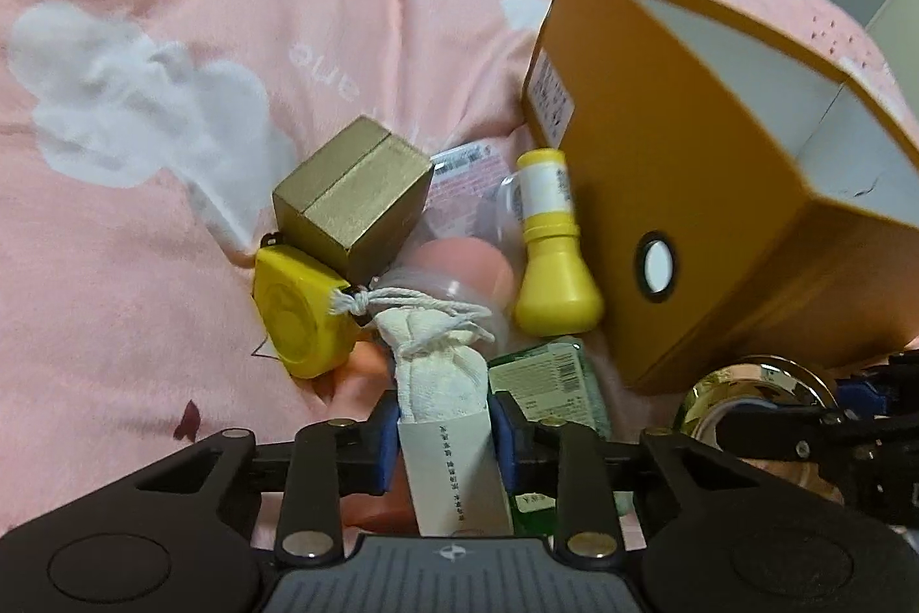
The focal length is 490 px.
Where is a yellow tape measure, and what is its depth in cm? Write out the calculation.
Position in the image: (296, 318)
Edges: (283, 244), (331, 371)
Size in the image = sqrt((331 - 283)^2 + (371 - 244)^2) = 136 px
Real size: about 5.8 cm
Depth = focal length * real size / size in the image = 490 * 5.8 / 136 = 20.9 cm
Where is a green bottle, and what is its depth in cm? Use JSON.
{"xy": [547, 380], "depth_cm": 18.1}
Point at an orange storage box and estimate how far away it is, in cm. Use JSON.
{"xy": [676, 177], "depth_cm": 15.9}
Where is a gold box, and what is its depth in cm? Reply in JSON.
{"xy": [356, 207], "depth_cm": 18.8}
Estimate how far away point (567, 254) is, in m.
0.204
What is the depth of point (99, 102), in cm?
15.5
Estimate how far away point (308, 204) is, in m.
0.184
